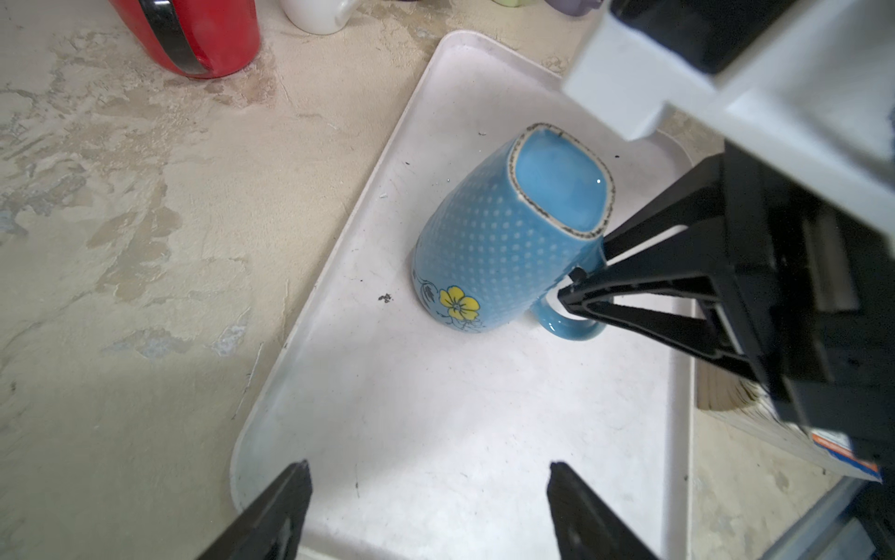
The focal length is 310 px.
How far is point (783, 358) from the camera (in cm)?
10.1
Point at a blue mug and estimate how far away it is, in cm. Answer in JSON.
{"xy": [517, 226], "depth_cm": 12.7}
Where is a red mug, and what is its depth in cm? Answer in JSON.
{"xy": [200, 38], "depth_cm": 20.7}
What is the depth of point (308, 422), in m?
0.178
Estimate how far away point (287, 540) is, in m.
0.078
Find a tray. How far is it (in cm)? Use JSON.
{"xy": [430, 418], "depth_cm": 19.2}
